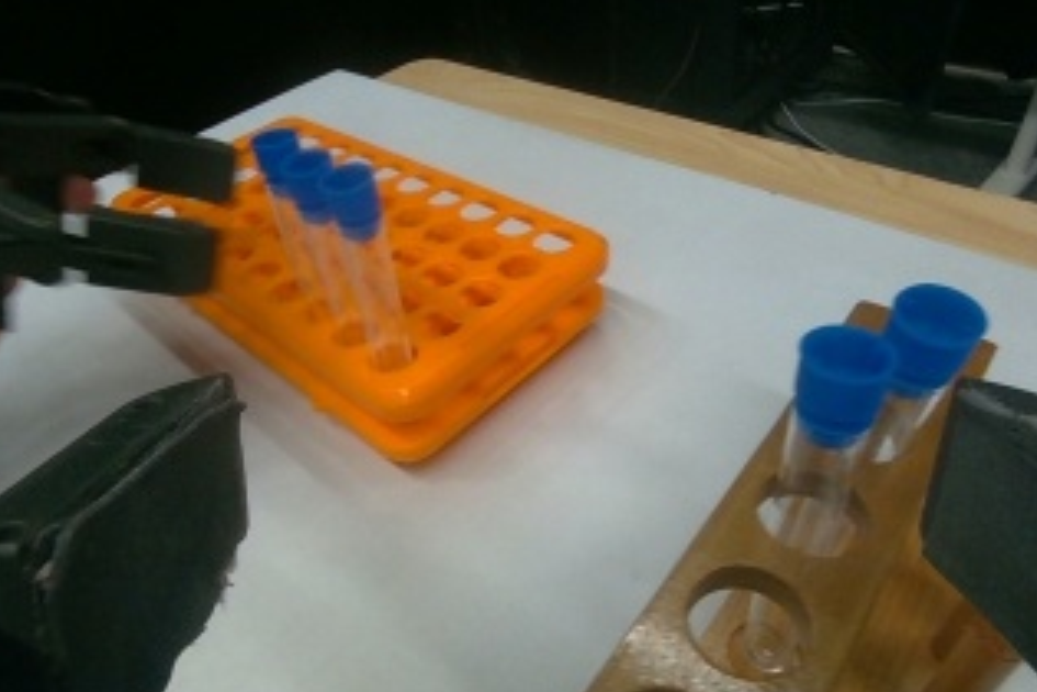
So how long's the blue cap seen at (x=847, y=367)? About 2.2 centimetres
